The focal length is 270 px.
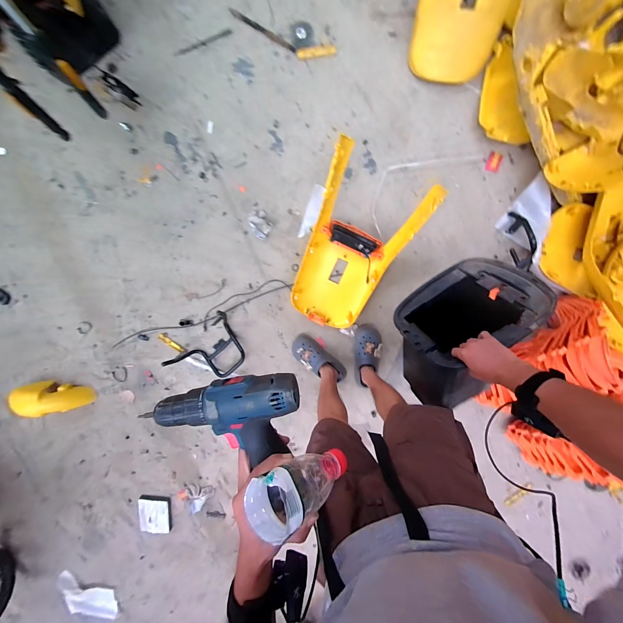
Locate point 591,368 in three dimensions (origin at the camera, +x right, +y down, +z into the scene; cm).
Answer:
(87.1, 17.8, 82.8)

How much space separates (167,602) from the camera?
1.360 meters

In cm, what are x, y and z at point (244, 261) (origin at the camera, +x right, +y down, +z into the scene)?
(-28.6, -21.2, 113.9)

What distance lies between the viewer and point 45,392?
109.5 centimetres

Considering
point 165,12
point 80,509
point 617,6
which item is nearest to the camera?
point 617,6

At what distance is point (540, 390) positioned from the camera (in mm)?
388

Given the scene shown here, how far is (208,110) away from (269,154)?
29.4 centimetres

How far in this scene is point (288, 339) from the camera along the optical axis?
3.827 ft

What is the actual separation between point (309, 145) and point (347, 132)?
15.7cm

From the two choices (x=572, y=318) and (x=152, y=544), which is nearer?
(x=572, y=318)

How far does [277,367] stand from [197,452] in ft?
1.907

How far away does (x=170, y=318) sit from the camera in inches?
46.11

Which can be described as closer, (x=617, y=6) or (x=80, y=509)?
(x=617, y=6)

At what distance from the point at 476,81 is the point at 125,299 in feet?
5.310

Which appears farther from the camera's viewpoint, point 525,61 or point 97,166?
point 97,166

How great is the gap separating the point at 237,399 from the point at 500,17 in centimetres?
139.9

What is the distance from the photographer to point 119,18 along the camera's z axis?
3.374ft

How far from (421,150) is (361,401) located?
1062 millimetres

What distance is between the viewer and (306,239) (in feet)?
3.639

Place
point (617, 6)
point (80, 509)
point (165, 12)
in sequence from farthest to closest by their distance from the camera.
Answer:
point (80, 509) → point (165, 12) → point (617, 6)

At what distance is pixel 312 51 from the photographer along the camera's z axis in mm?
1013

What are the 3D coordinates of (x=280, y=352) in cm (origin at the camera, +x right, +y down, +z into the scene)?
(-13.6, 17.9, 117.6)

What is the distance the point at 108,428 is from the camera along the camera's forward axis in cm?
120.0
